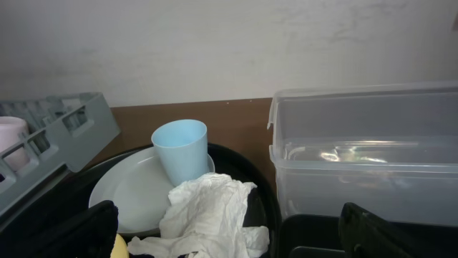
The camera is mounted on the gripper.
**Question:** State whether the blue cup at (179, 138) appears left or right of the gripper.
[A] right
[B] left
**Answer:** B

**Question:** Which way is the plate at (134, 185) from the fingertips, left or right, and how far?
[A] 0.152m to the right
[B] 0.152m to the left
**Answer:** B

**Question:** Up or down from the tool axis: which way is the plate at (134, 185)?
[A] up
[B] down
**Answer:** B

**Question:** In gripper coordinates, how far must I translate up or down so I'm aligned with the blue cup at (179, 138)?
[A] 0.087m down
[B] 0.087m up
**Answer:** A

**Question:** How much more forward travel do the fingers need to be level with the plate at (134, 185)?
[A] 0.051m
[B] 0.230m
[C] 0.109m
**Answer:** B

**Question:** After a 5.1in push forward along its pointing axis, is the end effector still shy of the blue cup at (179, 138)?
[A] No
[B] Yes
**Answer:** B

